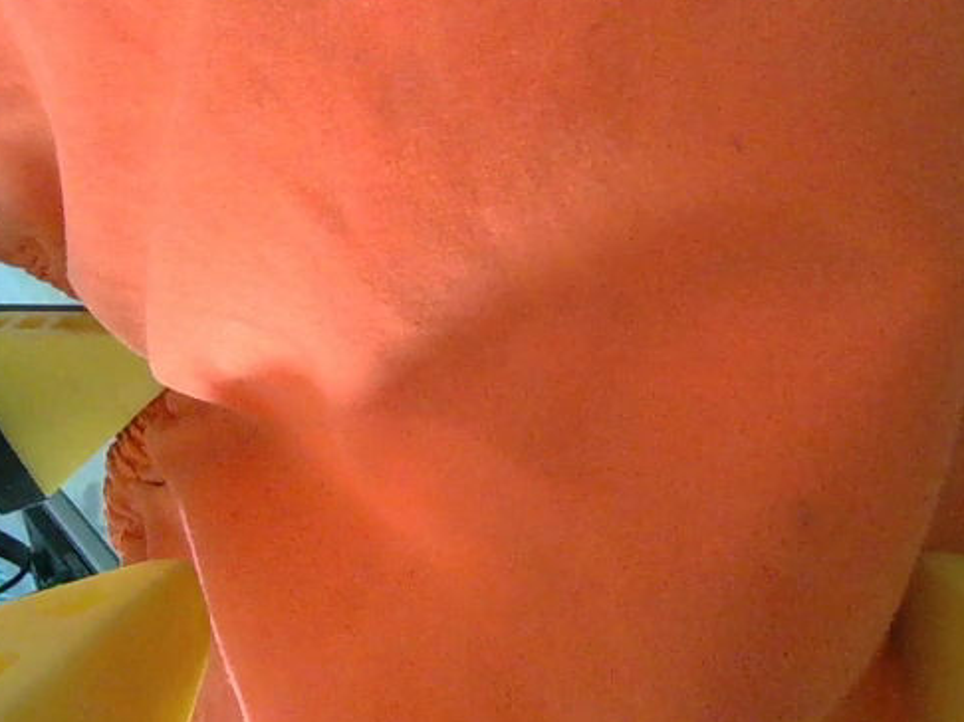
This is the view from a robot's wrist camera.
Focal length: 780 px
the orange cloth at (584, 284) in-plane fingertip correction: 0 cm right, then 4 cm up
